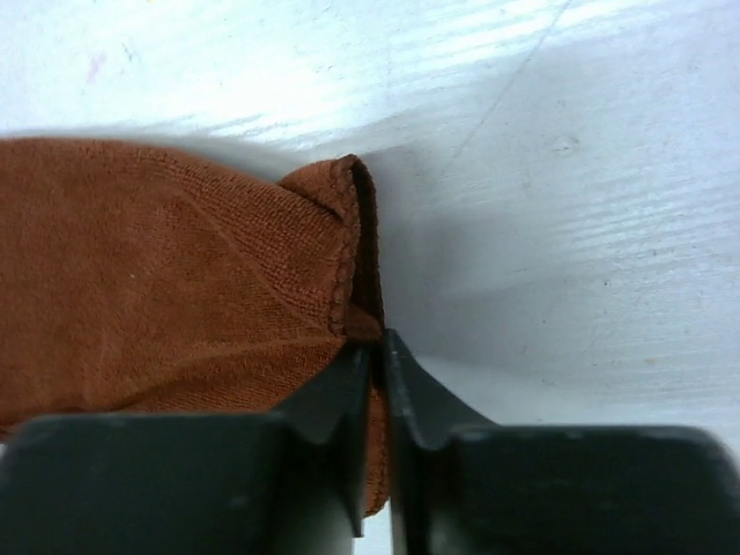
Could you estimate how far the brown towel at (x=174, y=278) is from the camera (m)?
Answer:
That's 0.161 meters.
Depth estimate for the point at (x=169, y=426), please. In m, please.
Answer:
0.034 meters or so.
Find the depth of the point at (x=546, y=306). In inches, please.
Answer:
Maybe 5.3 inches.
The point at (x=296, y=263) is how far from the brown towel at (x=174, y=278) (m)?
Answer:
I get 0.059 meters.
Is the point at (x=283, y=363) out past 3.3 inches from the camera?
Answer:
Yes.
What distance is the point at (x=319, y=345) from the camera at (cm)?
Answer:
It's about 14.4 centimeters away.
